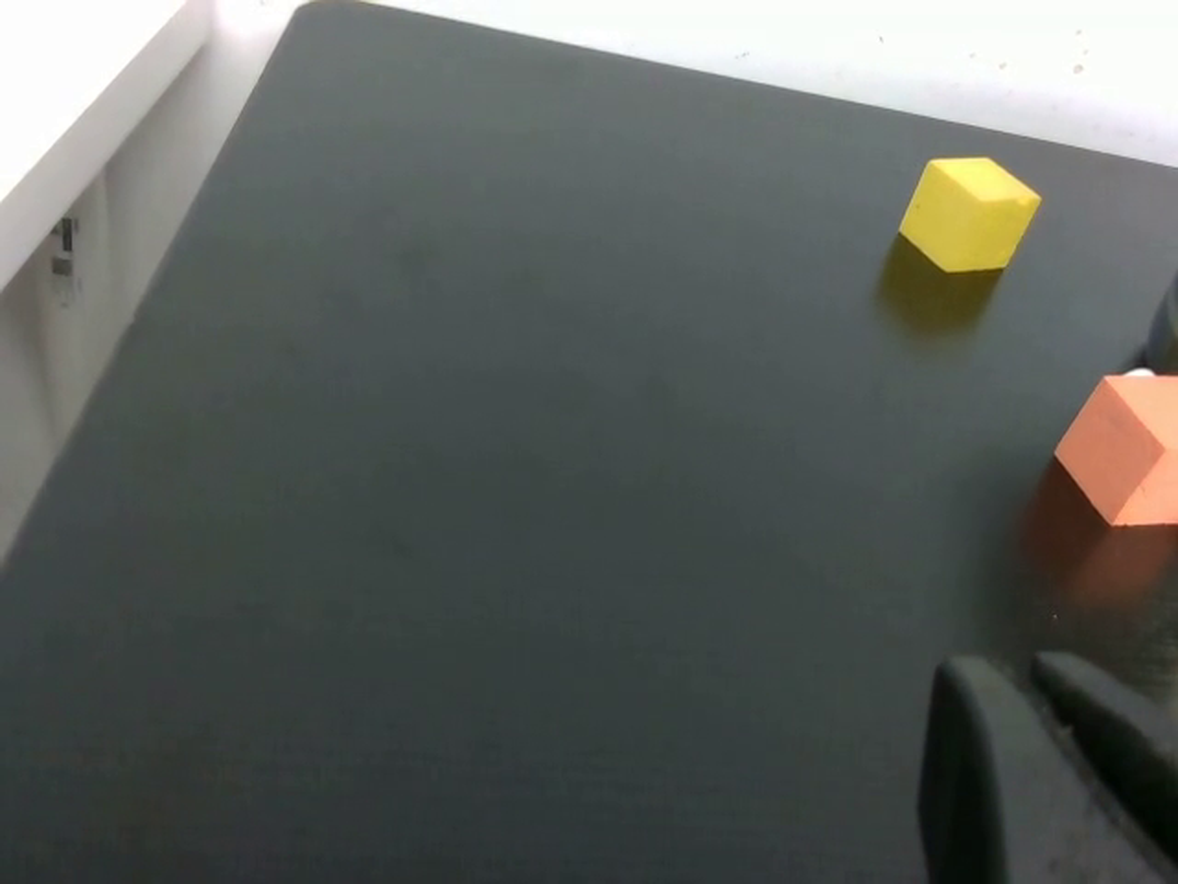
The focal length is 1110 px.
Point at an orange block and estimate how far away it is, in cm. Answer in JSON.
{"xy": [1118, 450], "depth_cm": 36.7}
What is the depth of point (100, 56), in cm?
50.5
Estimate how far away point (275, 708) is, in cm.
24.9
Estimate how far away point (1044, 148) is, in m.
0.629
